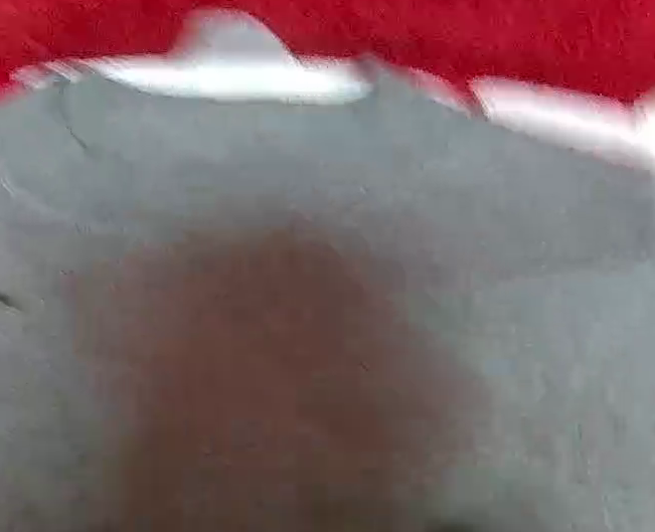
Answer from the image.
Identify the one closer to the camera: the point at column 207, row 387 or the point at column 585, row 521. point at column 585, row 521
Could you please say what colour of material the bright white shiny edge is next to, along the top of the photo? Next to the red material.
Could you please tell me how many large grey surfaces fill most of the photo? There is one large grey surface.
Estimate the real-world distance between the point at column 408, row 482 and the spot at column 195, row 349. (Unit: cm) 6.3
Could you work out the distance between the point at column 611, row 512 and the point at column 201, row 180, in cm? 15.5
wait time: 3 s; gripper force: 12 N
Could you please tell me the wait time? 3 s
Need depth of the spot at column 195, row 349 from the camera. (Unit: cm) 15.5
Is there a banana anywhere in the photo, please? No, there is no banana in the photo.
